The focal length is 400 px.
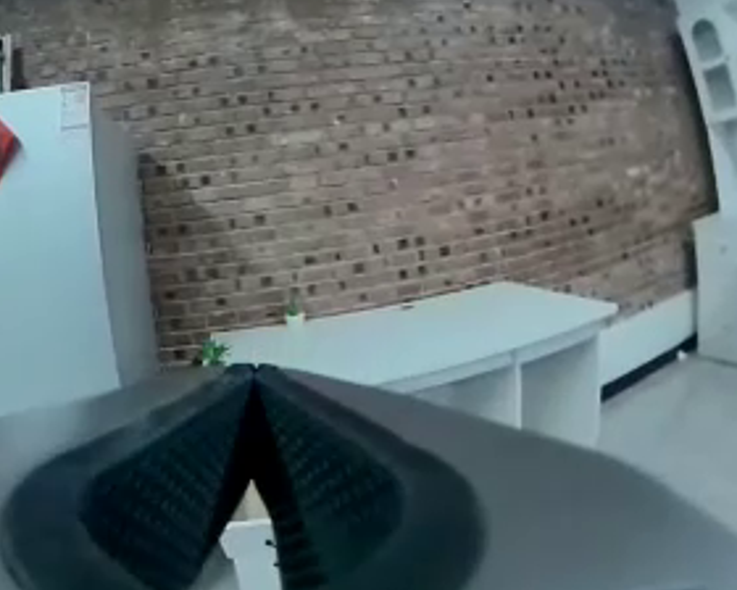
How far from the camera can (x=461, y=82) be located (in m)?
1.558

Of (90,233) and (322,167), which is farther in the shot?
(322,167)

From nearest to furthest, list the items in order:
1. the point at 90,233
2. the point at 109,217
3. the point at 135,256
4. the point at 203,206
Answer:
the point at 90,233, the point at 109,217, the point at 135,256, the point at 203,206

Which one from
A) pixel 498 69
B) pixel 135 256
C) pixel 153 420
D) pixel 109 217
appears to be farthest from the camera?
pixel 498 69

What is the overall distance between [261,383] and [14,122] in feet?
3.166

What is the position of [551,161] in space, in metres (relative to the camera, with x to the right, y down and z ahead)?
(0.856, -0.556, 1.760)

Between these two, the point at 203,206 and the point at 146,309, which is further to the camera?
the point at 203,206

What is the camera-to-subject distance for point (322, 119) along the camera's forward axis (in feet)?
4.588

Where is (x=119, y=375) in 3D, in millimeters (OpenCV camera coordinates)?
(-536, 209, 796)

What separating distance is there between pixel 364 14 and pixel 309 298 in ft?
3.848

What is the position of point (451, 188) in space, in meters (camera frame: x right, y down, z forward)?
(0.347, -0.417, 1.614)

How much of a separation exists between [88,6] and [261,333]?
1473 millimetres

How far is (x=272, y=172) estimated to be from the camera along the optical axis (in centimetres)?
137.5

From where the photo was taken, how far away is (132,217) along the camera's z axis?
1.053 meters

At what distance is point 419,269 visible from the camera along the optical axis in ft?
5.332

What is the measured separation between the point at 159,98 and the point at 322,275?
915mm

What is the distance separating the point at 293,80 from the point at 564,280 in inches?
58.61

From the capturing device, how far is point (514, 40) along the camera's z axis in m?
1.615

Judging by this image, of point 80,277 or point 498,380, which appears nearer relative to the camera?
point 80,277

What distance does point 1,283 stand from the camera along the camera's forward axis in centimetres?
65.4

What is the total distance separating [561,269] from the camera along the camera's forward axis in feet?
6.096

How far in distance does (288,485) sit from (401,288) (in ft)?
4.983

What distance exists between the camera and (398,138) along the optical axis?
4.945 ft
